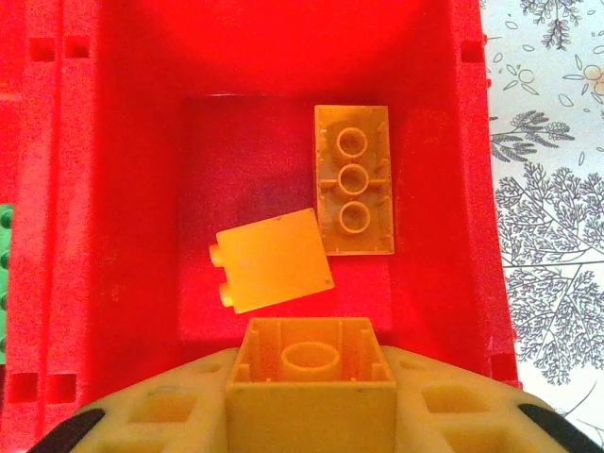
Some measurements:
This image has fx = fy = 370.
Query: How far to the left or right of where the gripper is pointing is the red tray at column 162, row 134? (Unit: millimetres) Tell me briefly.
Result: Roughly 58 mm to the left.
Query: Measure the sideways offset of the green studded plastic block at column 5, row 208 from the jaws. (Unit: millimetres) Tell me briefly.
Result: From here, 123 mm to the left.
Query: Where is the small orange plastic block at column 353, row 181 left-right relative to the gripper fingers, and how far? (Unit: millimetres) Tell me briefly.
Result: That's 20 mm to the right.
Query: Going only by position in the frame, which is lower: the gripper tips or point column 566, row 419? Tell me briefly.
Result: In the frame, point column 566, row 419 appears lower than the gripper tips.
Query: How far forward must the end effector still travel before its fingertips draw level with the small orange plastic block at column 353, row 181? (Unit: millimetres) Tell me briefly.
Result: Around 80 mm to go.
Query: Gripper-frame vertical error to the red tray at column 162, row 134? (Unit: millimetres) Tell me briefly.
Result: Move the gripper 42 mm up.
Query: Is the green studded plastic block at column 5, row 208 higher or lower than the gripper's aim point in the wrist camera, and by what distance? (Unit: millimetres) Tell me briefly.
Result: Should be 16 mm up.
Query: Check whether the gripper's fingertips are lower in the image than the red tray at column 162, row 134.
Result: Yes.
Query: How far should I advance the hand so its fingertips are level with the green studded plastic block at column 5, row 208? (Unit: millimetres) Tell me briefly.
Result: I'd say 69 mm.
